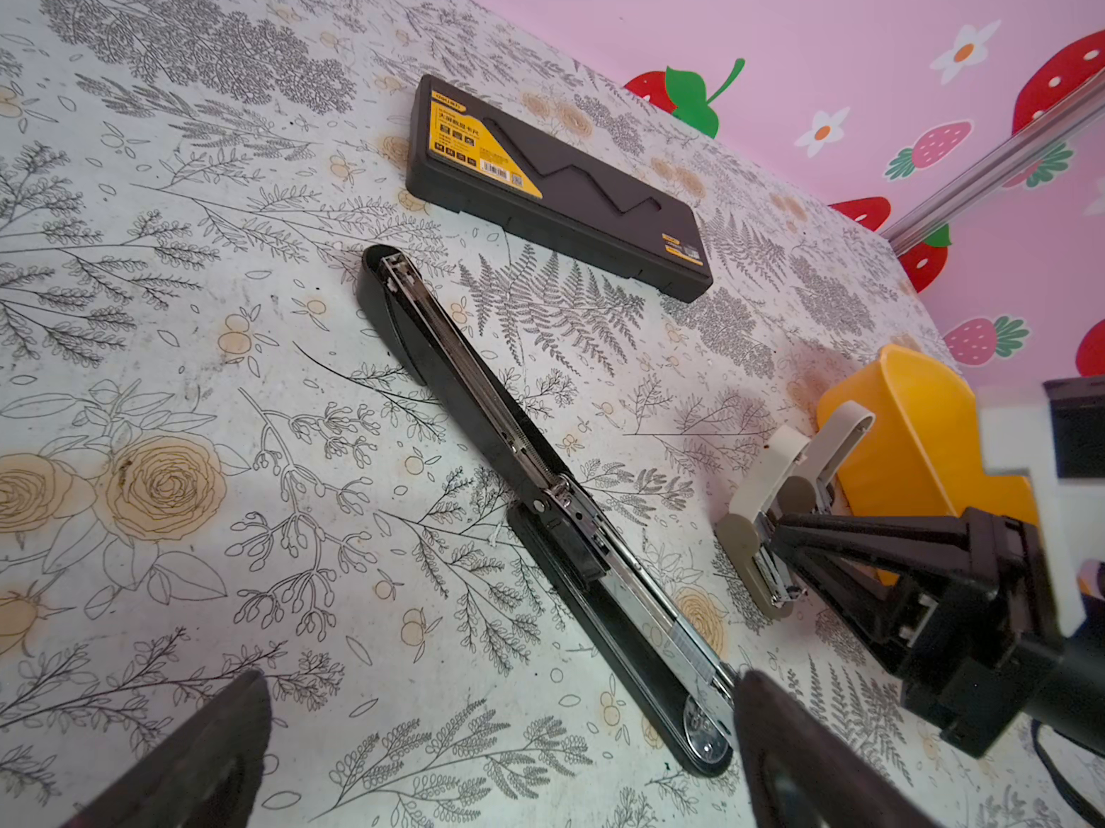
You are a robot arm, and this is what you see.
Prompt: Scanning the image column by column from left to right, which do you reach first, the yellow label at [457, 139] or the long black stapler at [669, 667]?
Response: the yellow label

Prompt: Counting sideways only, which of the long black stapler at [669, 667] or the yellow label at [457, 139] sits farther from the right side of the frame?
Response: the yellow label

Prompt: When handing tools across in bottom-to-top image order, which of the yellow label at [457, 139] or the long black stapler at [669, 667] passes over first?
Response: the long black stapler

